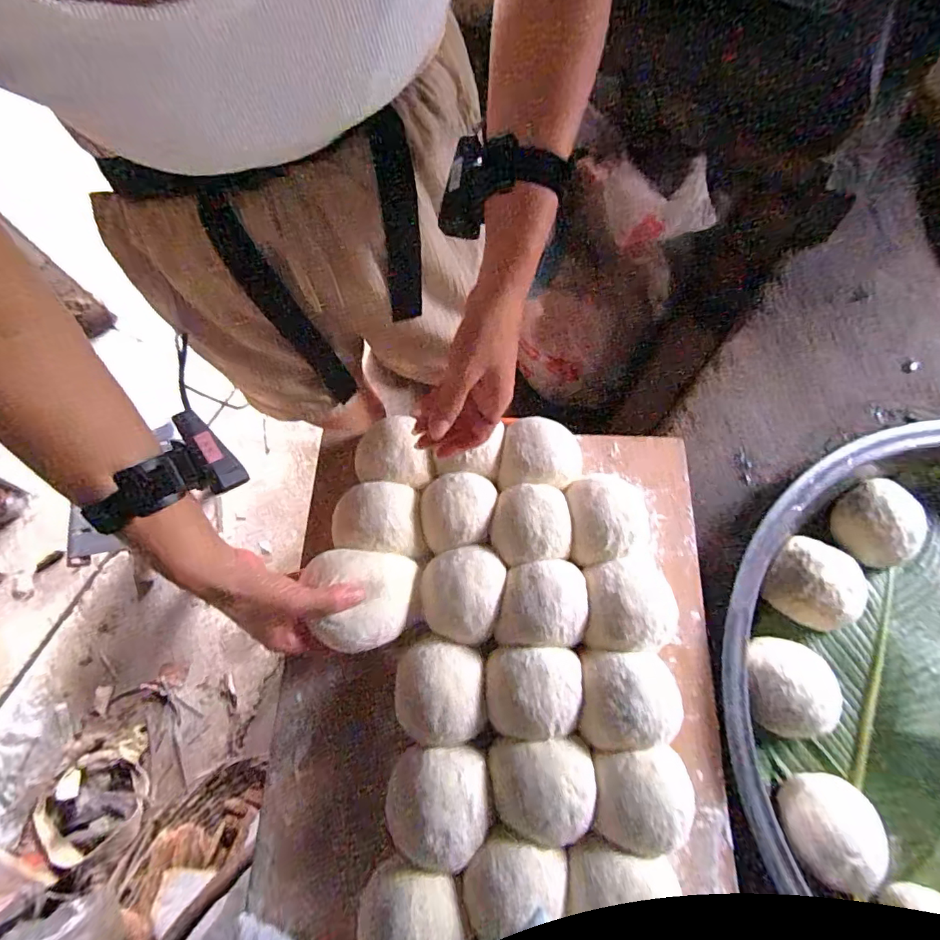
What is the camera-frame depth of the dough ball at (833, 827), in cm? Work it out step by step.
Edge pixels: (797, 773), (871, 897)
Real span across the line of sight ≈ 13.4 cm
Span in pixels = sqrt((871 - 797)^2 + (897 - 773)^2) = 144 px
Focal length ≈ 480 px
Distance = focal length * real span / span in pixels = 480 * 13.4 / 144 = 44.7 cm
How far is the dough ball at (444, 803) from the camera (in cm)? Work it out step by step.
Edge pixels: (438, 748), (438, 873)
Real span across the line of sight ≈ 10.2 cm
Span in pixels = 873 - 748 = 125 px
Distance = focal length * real span / span in pixels = 480 * 10.2 / 125 = 39.2 cm
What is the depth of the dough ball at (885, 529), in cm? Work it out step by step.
Edge pixels: (843, 494), (917, 556)
Real span across the line of sight ≈ 10.9 cm
Span in pixels = sqrt((917 - 843)^2 + (556 - 494)^2) = 97 px
Distance = focal length * real span / span in pixels = 480 * 10.9 / 97 = 53.9 cm
